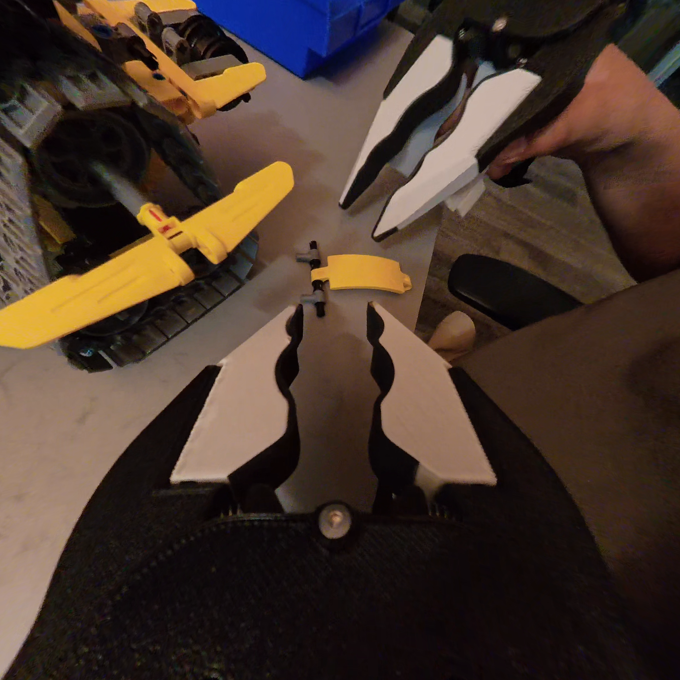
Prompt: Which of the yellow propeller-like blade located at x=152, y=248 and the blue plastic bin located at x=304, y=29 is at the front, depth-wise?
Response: The yellow propeller-like blade

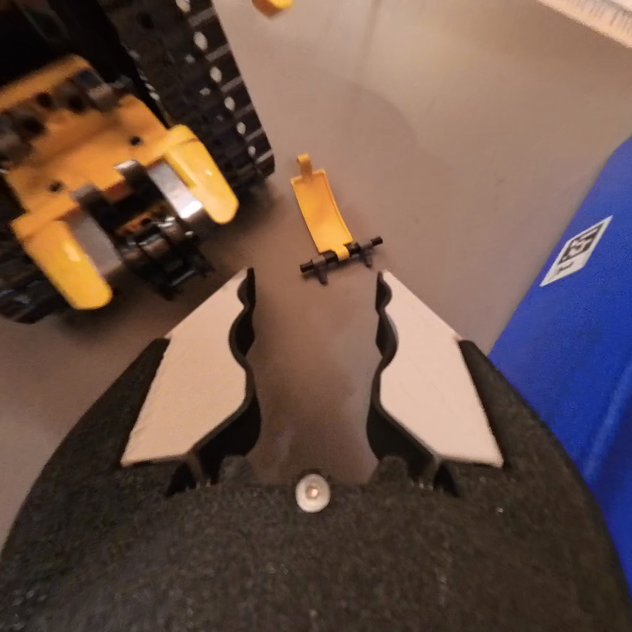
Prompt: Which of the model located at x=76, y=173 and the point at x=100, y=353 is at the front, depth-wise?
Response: The model located at x=76, y=173

